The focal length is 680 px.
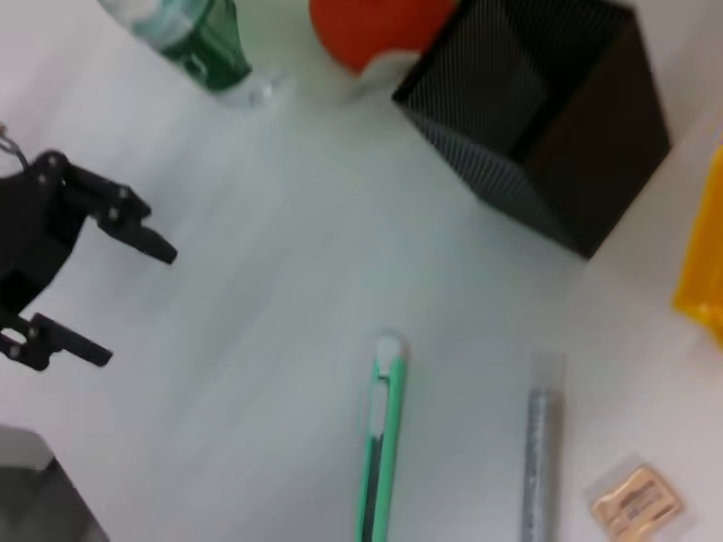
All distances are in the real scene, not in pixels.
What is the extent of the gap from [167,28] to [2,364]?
0.967ft

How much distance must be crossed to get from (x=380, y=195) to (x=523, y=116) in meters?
0.10

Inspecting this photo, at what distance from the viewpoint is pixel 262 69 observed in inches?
18.26

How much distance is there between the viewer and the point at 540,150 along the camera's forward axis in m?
0.26

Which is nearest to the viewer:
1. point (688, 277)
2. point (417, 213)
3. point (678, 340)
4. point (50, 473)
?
point (688, 277)

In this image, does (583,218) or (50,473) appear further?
(50,473)

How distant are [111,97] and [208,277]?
220 mm

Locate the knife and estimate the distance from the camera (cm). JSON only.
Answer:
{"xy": [382, 442], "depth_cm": 35.7}

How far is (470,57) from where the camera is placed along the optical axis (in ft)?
1.01

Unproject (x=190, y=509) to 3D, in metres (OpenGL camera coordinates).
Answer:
(-0.105, -0.139, -0.403)

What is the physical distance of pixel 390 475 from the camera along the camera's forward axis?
0.35 m

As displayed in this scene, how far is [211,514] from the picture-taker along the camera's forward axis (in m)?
0.40

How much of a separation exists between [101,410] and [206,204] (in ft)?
0.51

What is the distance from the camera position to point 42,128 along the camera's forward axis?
610 mm

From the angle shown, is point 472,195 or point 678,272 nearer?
point 678,272

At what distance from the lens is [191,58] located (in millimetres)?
431

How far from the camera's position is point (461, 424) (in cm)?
34.2

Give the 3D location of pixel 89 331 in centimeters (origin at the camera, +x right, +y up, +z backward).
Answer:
(-20.1, -4.2, -49.4)
